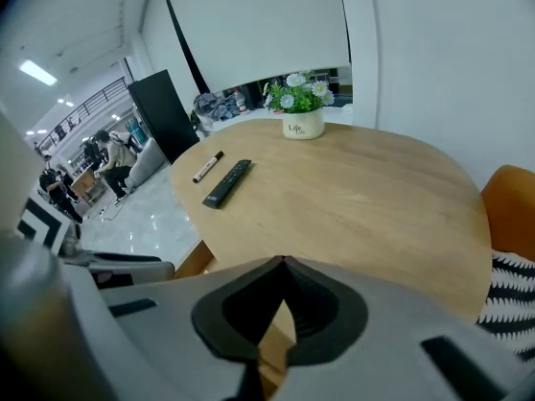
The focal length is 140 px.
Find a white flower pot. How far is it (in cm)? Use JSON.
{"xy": [299, 126], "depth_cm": 38.7}
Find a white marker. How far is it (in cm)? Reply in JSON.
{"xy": [212, 161], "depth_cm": 41.9}
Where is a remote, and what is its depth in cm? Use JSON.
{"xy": [222, 189], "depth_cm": 29.1}
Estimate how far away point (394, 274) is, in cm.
13.2
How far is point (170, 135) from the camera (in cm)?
116.7
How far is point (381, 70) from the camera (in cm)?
34.9
